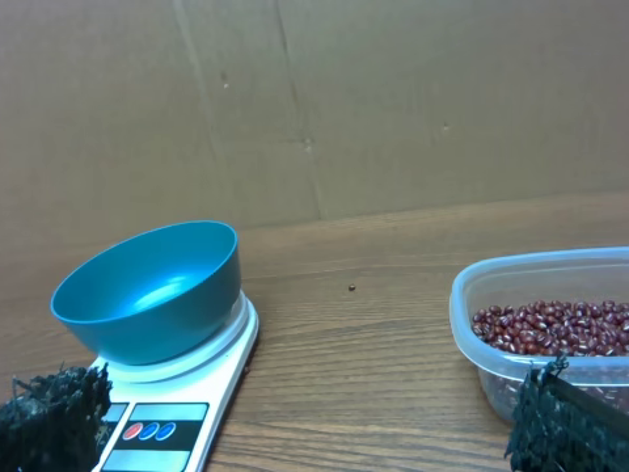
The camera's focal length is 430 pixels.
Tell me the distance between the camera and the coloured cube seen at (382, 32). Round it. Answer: This photo doesn't show any coloured cube.
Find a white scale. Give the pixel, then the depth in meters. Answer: (167, 418), 0.32 metres
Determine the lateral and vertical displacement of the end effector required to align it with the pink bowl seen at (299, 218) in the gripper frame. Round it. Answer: There isn't a pink bowl in this view.
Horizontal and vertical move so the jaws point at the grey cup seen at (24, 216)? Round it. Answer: I can't spot any grey cup.
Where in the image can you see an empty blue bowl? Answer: (151, 291)
